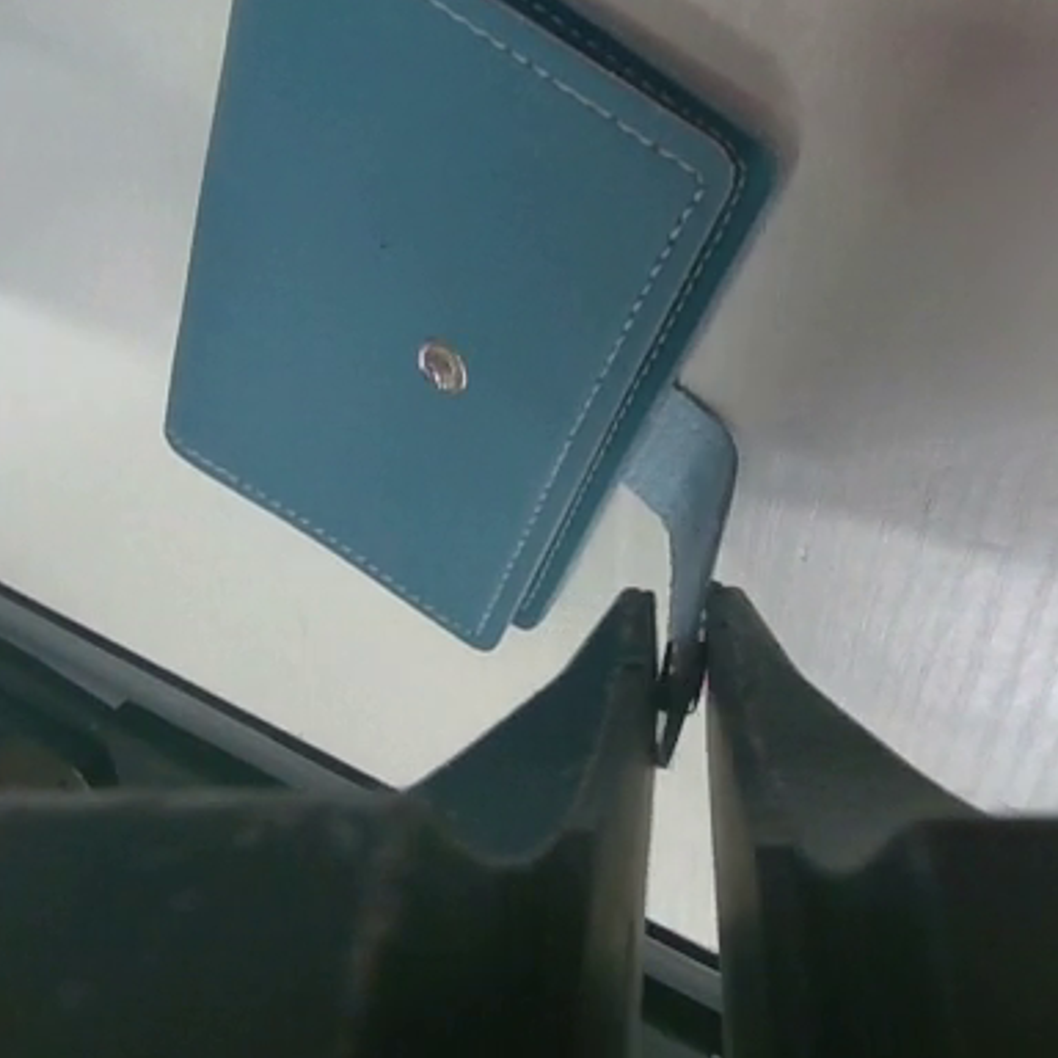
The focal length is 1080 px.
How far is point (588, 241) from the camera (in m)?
0.133
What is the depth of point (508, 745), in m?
0.089
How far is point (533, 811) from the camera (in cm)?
7.5
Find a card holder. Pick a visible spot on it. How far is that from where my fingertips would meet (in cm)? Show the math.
Where the fingertips would meet: pixel (682, 607), depth ≈ 14.9 cm
Card holder: pixel (472, 230), depth ≈ 14.0 cm
Forward = object depth − fingertip depth = 14.0 − 14.9 = -0.9 cm
Right of the fingertips ≈ -2.7 cm
Down from the fingertips ≈ -5.0 cm
Straight-line distance = √(forward² + right² + down²) = √((-0.9)² + (-2.7)² + (-5.0)²) = 5.8 cm
